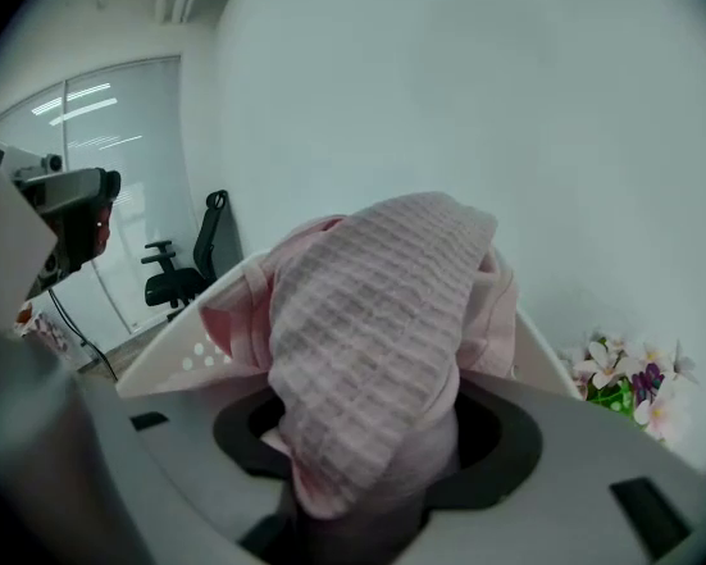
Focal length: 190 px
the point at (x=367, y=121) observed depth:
10.9 inches.
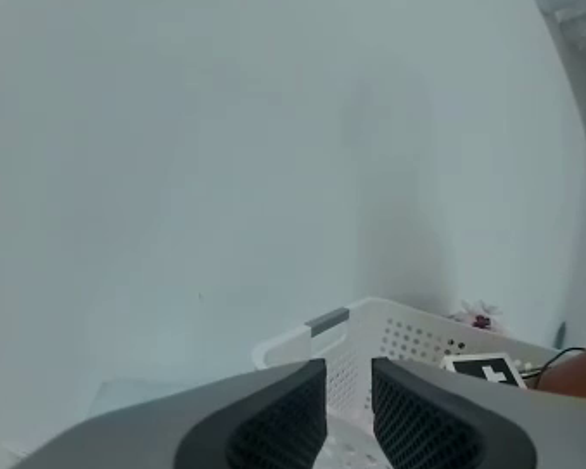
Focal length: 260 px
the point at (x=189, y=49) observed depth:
14.5 inches.
